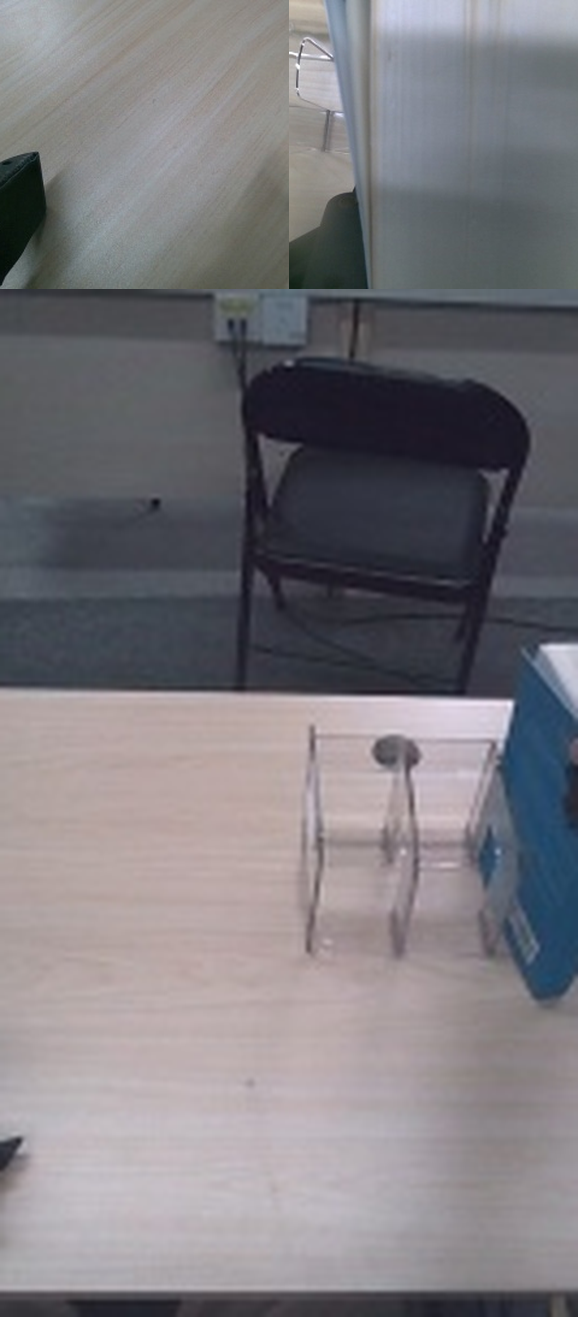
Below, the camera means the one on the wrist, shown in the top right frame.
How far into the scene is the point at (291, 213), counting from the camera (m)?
approx. 0.281 m
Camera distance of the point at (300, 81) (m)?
approx. 0.279 m
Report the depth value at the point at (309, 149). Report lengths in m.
approx. 0.280 m
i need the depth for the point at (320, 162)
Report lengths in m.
approx. 0.281 m
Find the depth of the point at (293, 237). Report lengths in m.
approx. 0.280 m
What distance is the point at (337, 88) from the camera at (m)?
approx. 0.279 m
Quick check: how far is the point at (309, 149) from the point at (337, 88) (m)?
approx. 0.075 m
